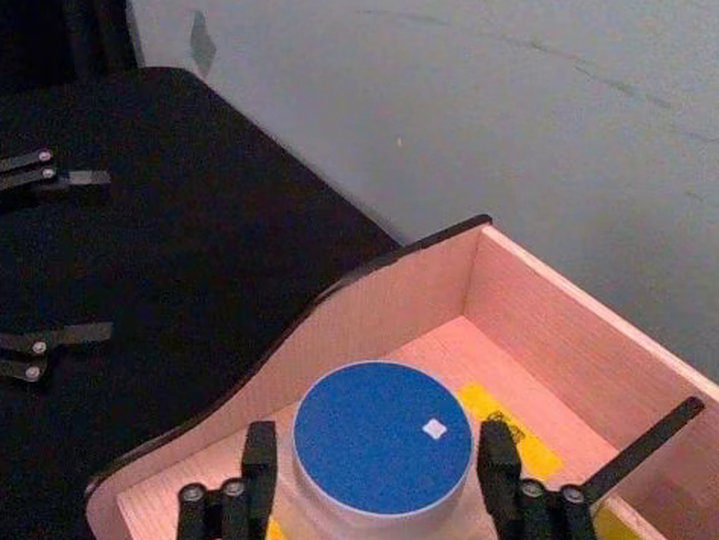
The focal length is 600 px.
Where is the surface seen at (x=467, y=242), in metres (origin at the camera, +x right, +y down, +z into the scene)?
(0.047, -0.012, 0.262)

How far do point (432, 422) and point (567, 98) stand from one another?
21.3 centimetres

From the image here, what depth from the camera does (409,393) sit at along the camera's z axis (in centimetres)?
16.6

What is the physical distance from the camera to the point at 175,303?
0.414m

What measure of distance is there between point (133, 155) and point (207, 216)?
0.129 meters

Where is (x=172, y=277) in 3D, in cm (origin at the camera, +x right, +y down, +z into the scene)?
(-13.6, 0.5, 43.3)

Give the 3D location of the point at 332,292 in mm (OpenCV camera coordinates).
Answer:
(-10, 9, 228)

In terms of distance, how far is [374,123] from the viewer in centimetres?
45.6

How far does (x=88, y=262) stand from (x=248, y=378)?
270 mm

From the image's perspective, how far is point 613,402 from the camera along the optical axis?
0.763 feet

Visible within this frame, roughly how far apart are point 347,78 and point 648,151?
24.8 cm

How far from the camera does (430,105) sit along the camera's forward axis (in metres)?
0.397

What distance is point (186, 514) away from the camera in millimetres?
133

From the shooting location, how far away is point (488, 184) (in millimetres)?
381

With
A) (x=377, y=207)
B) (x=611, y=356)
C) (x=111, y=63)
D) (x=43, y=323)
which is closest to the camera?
(x=611, y=356)

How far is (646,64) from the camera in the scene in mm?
269

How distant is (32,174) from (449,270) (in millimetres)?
191

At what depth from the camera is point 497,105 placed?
350 millimetres

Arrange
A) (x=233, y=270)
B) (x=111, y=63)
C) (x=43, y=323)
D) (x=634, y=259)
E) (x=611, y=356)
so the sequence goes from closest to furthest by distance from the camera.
(x=611, y=356) → (x=634, y=259) → (x=43, y=323) → (x=233, y=270) → (x=111, y=63)

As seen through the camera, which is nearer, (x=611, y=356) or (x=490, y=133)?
(x=611, y=356)

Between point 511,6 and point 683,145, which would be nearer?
point 683,145

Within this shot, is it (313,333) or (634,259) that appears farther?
(634,259)

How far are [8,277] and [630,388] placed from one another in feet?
1.328
